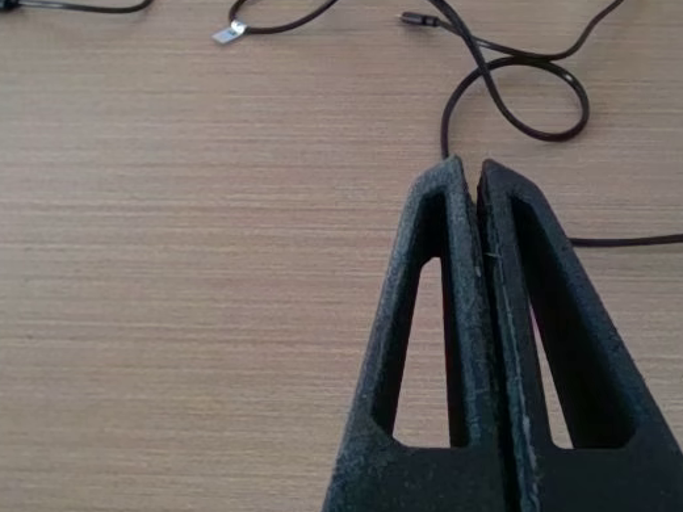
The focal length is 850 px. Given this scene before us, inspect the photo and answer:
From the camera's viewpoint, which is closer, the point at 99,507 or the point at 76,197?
the point at 99,507

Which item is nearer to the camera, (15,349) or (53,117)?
(15,349)

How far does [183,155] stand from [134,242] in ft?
0.18

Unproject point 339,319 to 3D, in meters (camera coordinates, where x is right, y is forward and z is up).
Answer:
(0.000, 0.336, -0.025)

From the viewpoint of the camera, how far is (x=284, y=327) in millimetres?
335

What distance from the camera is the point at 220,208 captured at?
0.38 meters

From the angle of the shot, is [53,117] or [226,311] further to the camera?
[53,117]

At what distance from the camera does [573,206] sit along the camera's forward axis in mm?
364

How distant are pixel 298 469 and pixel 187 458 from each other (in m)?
0.04

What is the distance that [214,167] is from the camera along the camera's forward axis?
1.297 feet

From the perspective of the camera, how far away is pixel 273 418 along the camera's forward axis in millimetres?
310

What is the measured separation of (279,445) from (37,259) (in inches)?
5.51

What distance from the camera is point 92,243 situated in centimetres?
37.0

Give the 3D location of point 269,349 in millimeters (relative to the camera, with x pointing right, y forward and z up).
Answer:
(-26, 329, -35)

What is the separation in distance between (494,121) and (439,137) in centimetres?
2.9

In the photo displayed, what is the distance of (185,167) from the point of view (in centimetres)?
39.7

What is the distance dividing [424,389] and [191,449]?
0.278ft

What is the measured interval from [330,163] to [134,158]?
9.2 centimetres

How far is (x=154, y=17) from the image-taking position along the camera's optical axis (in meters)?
0.48

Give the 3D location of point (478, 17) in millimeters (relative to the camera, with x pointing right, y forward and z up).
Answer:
(76, 457, 131)

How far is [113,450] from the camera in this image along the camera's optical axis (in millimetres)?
306
